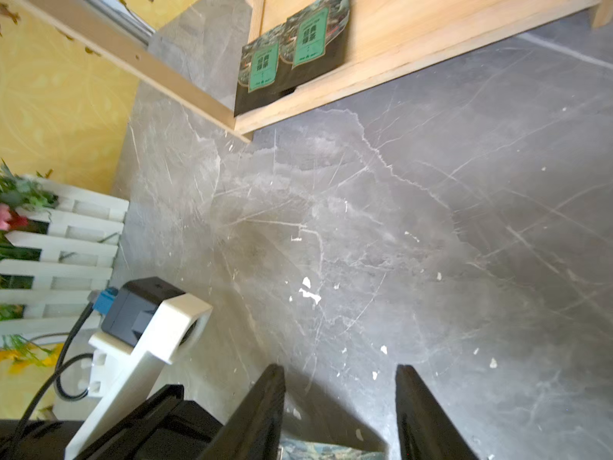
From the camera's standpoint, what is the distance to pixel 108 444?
0.158 m

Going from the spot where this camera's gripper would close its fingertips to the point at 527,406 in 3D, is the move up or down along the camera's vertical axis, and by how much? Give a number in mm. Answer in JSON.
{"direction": "down", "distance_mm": 35}

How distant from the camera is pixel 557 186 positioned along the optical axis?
13.1 centimetres

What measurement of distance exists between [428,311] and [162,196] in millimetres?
406

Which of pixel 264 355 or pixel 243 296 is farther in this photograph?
pixel 243 296

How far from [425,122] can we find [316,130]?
0.105 meters

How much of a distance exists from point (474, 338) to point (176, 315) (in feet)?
0.573

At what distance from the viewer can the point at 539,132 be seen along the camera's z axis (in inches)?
5.54

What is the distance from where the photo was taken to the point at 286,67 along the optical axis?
10.11 inches

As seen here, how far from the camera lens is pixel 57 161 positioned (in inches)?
21.60

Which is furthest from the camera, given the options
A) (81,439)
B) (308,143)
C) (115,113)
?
(115,113)

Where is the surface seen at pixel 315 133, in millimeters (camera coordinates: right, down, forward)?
(11, -88, 253)

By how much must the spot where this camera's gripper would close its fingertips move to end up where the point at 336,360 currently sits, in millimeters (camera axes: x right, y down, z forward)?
(12, 41, 99)

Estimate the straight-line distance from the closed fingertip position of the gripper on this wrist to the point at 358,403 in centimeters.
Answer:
10.7

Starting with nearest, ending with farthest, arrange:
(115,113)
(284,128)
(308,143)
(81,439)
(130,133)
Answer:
(81,439)
(308,143)
(284,128)
(130,133)
(115,113)

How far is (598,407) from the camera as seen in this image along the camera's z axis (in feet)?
0.350

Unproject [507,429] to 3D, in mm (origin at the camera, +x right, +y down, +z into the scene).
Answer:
(107, 99, 125)

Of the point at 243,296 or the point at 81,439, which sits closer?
the point at 81,439

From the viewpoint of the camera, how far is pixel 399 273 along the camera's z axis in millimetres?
177

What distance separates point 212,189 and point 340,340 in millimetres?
242

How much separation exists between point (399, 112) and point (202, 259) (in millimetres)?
264

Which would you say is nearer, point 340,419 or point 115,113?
point 340,419

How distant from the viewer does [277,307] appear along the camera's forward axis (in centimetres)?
23.9

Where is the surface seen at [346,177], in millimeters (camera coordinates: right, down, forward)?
(36, -42, 220)

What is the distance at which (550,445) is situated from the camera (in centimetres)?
11.4

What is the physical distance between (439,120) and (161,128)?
1.517 feet

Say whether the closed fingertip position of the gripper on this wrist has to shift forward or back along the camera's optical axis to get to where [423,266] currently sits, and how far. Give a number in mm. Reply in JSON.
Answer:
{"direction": "forward", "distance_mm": 74}
